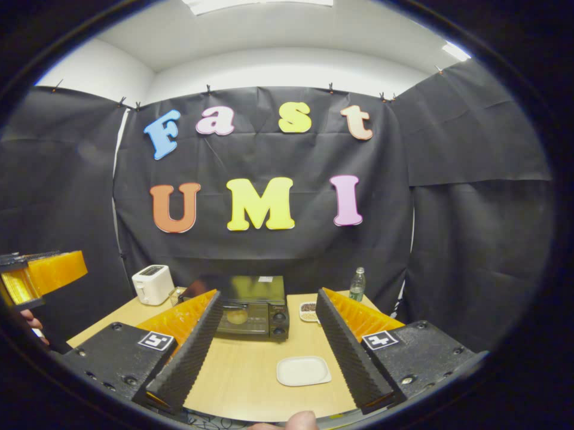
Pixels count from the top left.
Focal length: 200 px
Question: Point to the electric oven, then give the depth in cm.
Answer: x=253, y=306, 47.3 centimeters

Question: Which lies at a shorter distance from the camera: the surface at x=125, y=196 or the surface at x=412, y=122?
Answer: the surface at x=125, y=196

Question: Given the surface at x=289, y=209 and the bottle @ x=357, y=285, return the one closer to the camera.
Answer: the bottle @ x=357, y=285

